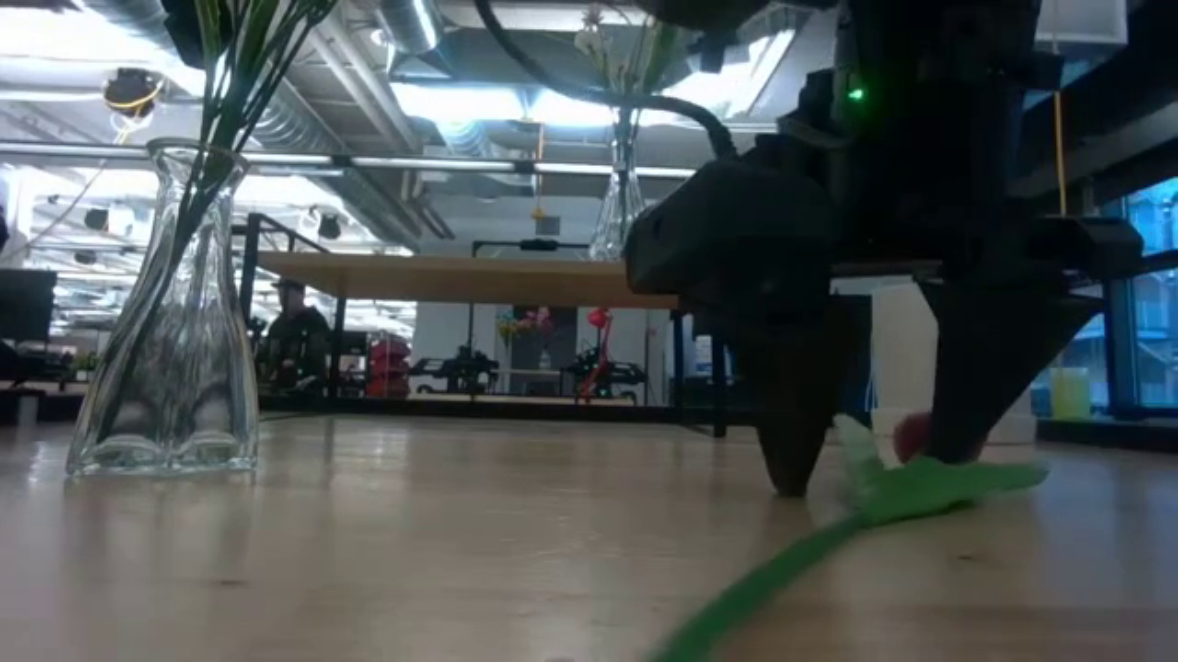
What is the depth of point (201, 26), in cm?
44.7
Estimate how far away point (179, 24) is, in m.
0.420
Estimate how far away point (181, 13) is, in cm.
43.2
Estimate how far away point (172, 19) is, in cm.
42.4
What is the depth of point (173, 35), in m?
0.426
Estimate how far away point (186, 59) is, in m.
0.443
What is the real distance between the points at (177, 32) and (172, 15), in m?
0.013
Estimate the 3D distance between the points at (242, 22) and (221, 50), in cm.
3.5
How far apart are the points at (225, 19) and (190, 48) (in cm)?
5.7
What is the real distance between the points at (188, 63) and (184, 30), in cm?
3.0
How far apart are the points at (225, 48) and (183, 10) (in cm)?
3.5
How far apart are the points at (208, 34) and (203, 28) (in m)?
0.005
